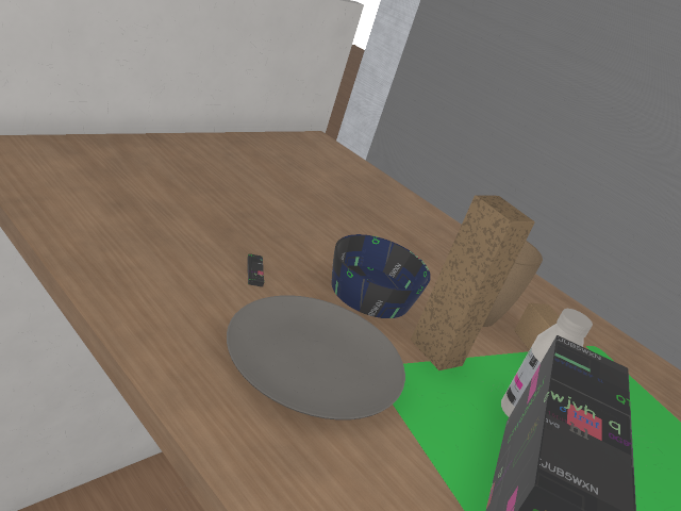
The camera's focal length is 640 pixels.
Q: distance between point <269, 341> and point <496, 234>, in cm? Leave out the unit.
24.9
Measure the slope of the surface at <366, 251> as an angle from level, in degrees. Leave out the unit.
78
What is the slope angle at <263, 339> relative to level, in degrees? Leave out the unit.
1
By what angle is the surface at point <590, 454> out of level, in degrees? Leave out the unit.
0
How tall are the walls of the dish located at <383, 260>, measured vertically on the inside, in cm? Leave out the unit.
4.0
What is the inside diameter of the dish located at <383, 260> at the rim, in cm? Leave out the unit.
11.5
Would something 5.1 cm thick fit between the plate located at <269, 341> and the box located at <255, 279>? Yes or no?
No.
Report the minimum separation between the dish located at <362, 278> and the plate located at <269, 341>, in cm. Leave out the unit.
2.4
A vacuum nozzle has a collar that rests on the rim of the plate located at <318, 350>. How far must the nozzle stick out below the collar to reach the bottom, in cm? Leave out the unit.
1.2
